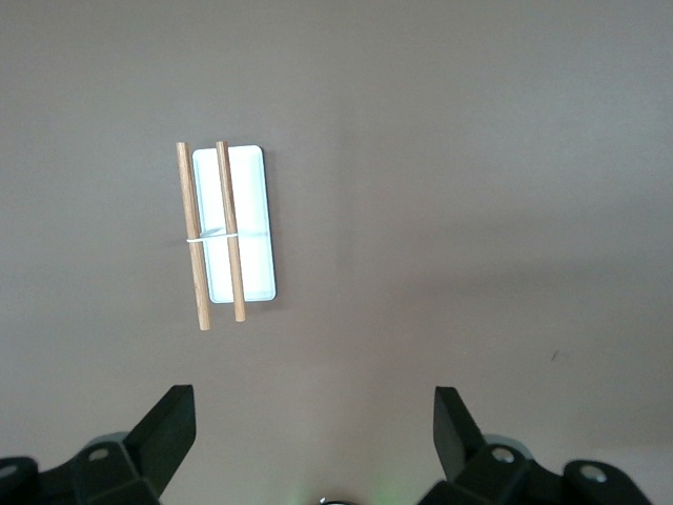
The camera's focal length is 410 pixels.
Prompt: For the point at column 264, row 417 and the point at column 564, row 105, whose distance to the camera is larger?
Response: the point at column 264, row 417

